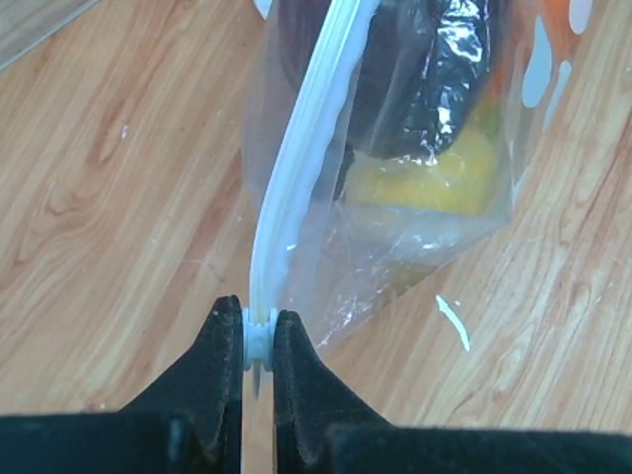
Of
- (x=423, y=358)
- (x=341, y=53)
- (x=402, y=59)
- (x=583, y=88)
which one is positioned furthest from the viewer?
(x=583, y=88)

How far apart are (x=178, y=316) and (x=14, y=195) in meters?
0.149

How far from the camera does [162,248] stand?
36.2 cm

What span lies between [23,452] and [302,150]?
104 mm

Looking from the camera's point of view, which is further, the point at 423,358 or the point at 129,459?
the point at 423,358

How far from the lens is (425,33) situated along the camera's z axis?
0.158m

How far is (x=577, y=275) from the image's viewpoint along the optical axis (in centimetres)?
33.4

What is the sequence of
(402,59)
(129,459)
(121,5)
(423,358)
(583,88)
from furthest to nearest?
1. (121,5)
2. (583,88)
3. (423,358)
4. (402,59)
5. (129,459)

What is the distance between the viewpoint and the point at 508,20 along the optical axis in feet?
0.554

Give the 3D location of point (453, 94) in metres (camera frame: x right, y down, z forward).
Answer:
(0.036, -0.038, 0.160)

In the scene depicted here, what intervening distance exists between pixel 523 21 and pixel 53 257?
1.019 ft

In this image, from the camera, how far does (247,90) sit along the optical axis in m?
0.383

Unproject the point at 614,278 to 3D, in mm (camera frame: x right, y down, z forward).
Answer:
(163, 23, 332)

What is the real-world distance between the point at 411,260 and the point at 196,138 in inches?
9.65

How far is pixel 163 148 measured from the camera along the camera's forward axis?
37.9cm

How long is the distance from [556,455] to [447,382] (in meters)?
0.306

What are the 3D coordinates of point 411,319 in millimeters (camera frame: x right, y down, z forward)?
(54, 47, 337)

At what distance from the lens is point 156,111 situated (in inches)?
15.23

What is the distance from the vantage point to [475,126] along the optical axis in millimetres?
165

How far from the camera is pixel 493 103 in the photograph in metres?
0.167

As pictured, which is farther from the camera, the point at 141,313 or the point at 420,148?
the point at 141,313

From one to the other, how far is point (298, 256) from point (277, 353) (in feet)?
0.125

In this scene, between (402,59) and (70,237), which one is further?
(70,237)
